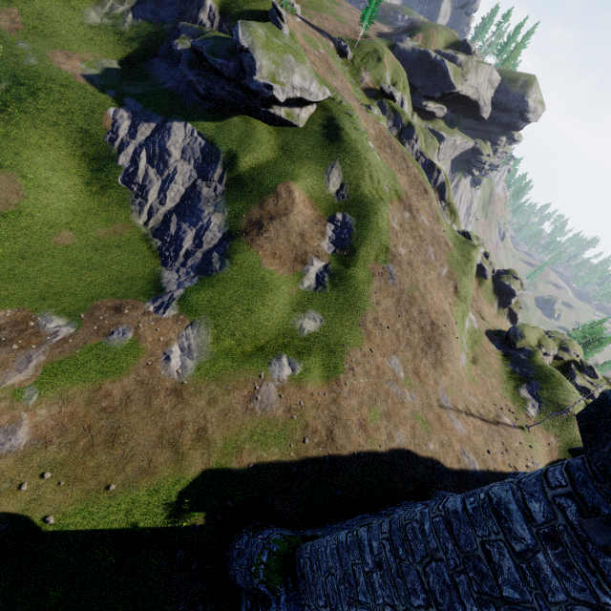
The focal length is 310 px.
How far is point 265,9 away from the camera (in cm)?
3919

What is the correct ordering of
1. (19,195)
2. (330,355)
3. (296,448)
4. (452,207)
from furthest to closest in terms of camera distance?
(452,207) → (19,195) → (330,355) → (296,448)

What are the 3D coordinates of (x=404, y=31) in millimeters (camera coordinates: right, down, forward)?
(21448, -59578, 66312)

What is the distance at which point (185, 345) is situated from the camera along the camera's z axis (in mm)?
20547

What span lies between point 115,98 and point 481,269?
55.2m

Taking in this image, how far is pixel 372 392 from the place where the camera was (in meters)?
22.4

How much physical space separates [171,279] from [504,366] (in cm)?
3713

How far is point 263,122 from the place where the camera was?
115 ft

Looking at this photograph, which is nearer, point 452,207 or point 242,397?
point 242,397

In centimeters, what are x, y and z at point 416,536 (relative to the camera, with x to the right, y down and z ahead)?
(268, 556, 736)

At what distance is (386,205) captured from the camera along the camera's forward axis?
35.2 metres

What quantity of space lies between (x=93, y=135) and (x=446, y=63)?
64.1 m

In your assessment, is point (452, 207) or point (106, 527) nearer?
point (106, 527)

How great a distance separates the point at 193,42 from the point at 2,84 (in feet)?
60.1

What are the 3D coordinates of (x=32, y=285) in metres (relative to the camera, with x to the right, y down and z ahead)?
(-19.13, -1.37, 21.44)

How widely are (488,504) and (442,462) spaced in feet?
57.1

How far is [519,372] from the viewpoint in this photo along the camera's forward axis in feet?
115

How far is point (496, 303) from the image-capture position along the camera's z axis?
54.6m

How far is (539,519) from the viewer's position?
5.24 meters

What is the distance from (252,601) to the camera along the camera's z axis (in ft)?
40.4

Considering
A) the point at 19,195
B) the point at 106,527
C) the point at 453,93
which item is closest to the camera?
the point at 106,527

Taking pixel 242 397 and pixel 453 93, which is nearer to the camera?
pixel 242 397

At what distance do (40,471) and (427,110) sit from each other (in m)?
79.1
